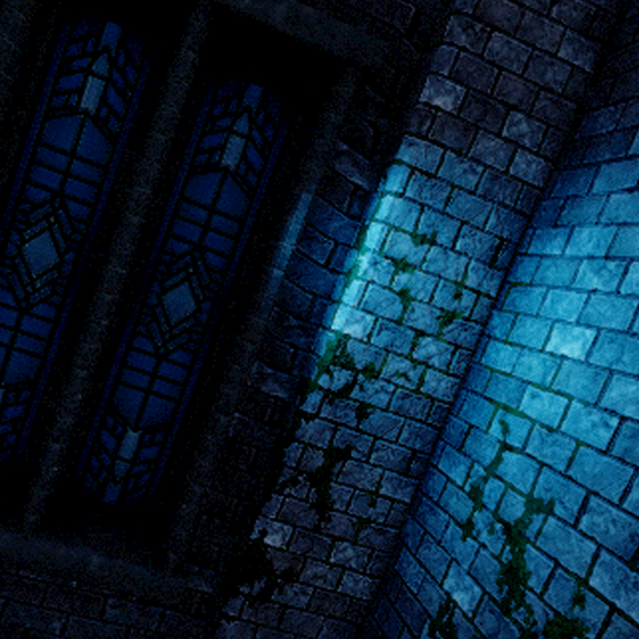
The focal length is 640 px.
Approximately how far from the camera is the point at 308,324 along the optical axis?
434 cm

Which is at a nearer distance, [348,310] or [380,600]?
[348,310]

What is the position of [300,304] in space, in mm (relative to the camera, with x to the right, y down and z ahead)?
(-150, -87, 4309)

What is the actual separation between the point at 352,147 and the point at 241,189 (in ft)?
2.64

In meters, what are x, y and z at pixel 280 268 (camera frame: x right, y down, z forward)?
(-0.27, -0.31, 4.12)

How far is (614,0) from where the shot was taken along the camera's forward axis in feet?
14.2

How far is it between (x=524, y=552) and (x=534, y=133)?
8.35 ft

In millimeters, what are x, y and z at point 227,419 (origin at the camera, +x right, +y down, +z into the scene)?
(-629, 676, 4140)

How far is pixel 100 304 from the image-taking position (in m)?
3.84

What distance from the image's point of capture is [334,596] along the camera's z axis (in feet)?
14.2

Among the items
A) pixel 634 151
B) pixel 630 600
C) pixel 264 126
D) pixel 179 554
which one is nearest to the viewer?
pixel 630 600

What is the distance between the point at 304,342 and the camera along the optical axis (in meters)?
4.35

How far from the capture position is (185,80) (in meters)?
3.86

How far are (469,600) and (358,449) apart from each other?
3.62ft

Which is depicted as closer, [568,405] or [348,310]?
[568,405]

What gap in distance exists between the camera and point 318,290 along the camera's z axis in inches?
171

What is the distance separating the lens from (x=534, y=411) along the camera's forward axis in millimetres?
3786

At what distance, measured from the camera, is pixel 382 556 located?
4376mm

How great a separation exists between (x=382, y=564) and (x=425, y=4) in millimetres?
3692

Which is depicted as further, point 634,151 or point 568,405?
point 634,151

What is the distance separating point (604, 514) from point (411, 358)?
152cm

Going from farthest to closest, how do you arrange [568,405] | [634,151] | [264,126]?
[264,126]
[634,151]
[568,405]

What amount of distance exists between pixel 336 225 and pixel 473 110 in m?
1.07
